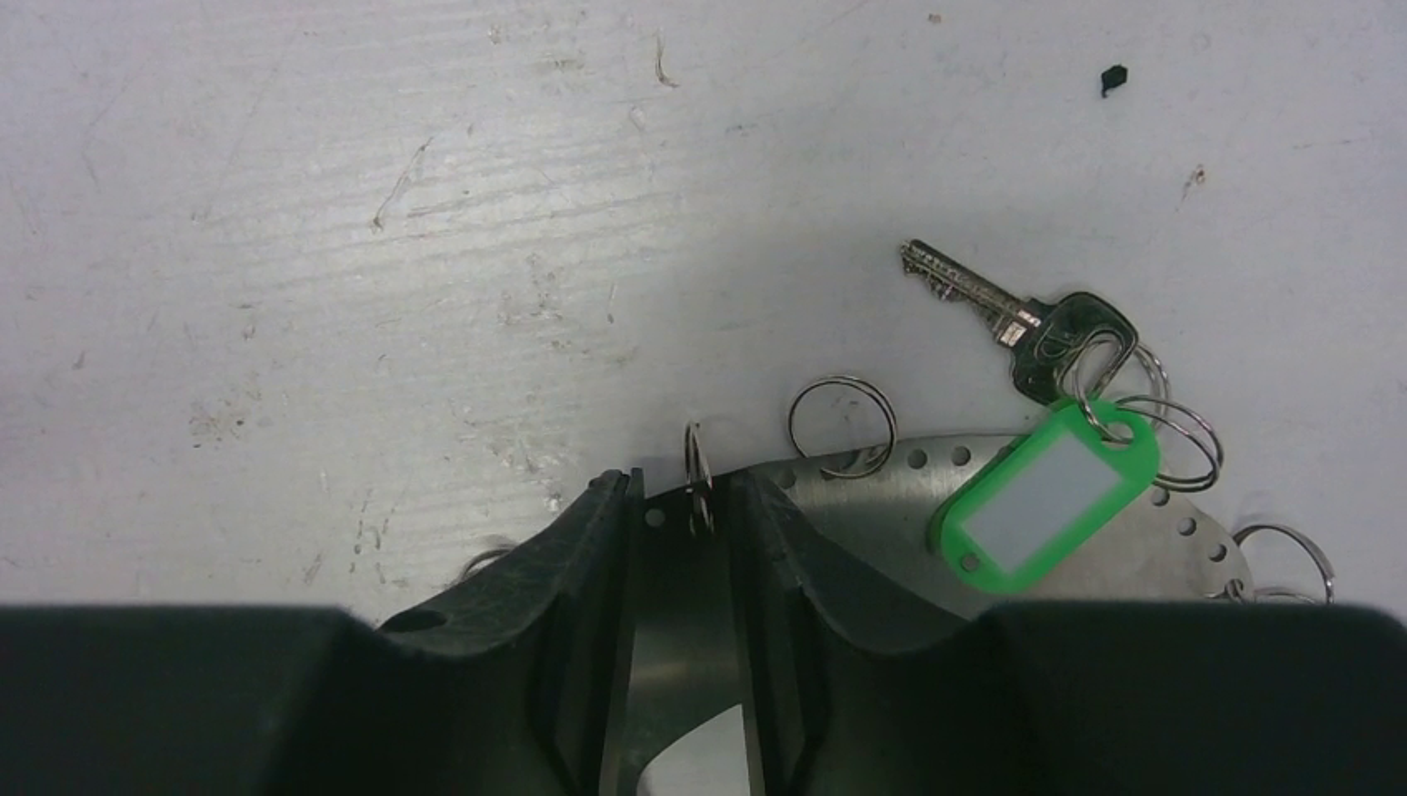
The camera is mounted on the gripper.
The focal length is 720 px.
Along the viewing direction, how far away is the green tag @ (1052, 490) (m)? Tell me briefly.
Seen from the camera, the green tag @ (1052, 490) lies at a depth of 0.147 metres.

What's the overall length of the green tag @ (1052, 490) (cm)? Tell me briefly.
At full length, the green tag @ (1052, 490) measures close to 4.9 centimetres.

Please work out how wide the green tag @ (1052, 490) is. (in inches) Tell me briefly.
In reality, the green tag @ (1052, 490) is 0.9 inches wide.

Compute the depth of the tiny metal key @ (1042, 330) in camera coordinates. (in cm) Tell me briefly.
Along the camera's viewing axis, the tiny metal key @ (1042, 330) is 15.0 centimetres out.

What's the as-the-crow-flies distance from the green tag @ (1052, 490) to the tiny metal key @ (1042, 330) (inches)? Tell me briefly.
The green tag @ (1052, 490) and the tiny metal key @ (1042, 330) sit about 1.3 inches from each other.

